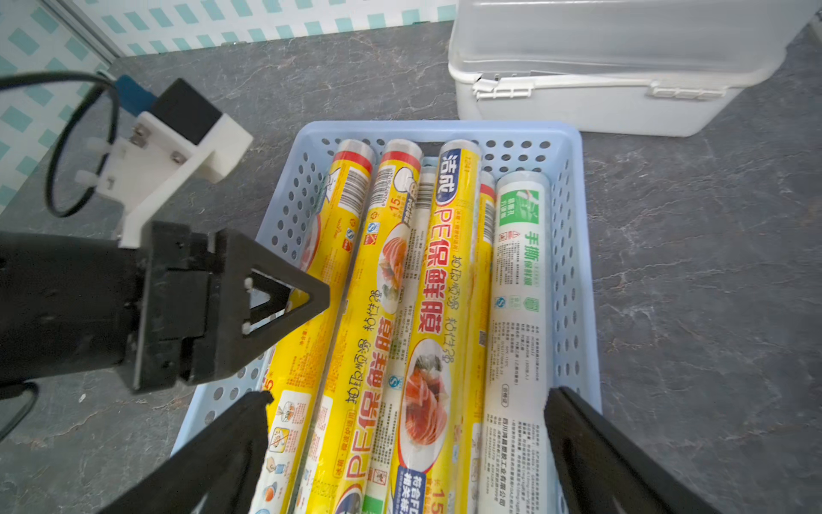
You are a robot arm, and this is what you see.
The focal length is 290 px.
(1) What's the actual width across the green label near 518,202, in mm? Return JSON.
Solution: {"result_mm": 33}
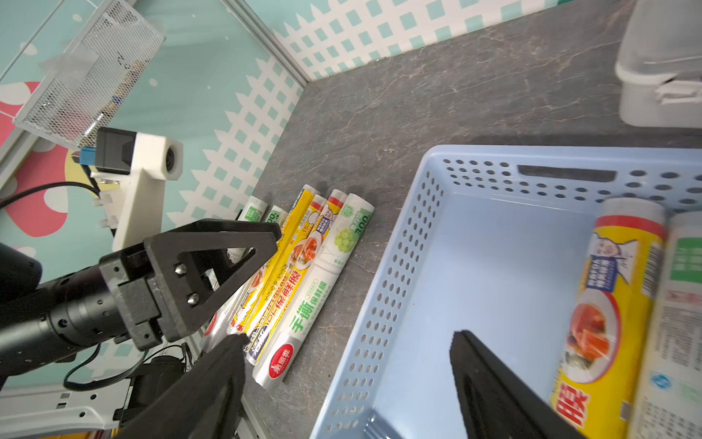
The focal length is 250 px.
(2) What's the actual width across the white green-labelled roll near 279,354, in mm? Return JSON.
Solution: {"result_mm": 44}
